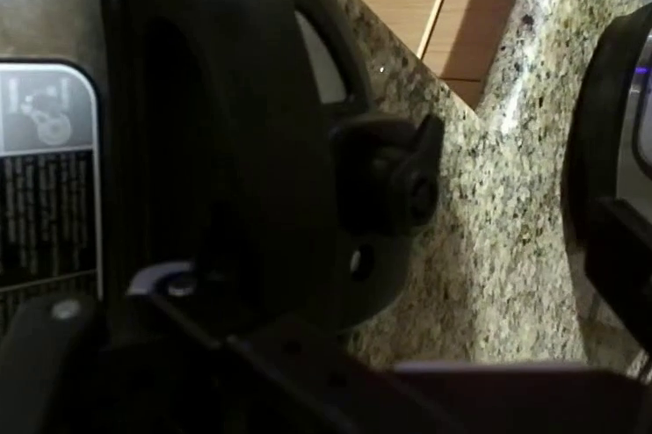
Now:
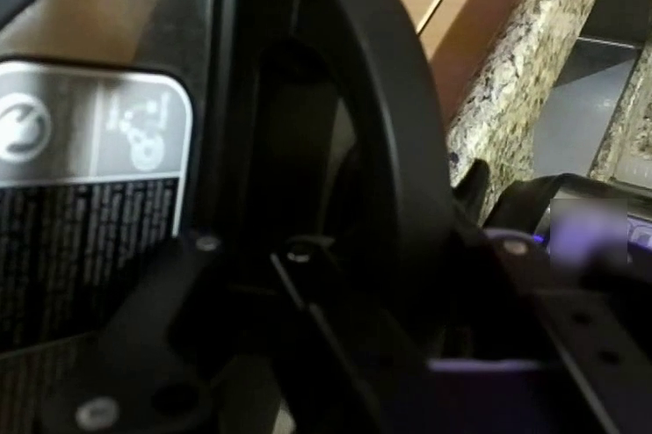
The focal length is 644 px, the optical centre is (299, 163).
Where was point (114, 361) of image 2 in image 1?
on the gripper
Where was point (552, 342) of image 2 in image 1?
on the gripper
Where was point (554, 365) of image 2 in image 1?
on the gripper
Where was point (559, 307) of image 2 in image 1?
on the gripper
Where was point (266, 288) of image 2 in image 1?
on the gripper
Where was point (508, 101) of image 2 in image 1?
out of view
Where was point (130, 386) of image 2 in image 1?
on the gripper
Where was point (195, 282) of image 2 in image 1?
on the gripper
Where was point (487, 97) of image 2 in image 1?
out of view
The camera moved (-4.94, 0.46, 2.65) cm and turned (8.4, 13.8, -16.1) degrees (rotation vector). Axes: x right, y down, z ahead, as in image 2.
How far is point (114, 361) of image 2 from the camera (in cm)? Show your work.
In image 1: it moves with the camera, so can't triangulate
Depth ≈ 9.5 cm
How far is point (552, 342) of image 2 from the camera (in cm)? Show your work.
In image 1: it moves with the camera, so can't triangulate
Depth ≈ 10.0 cm
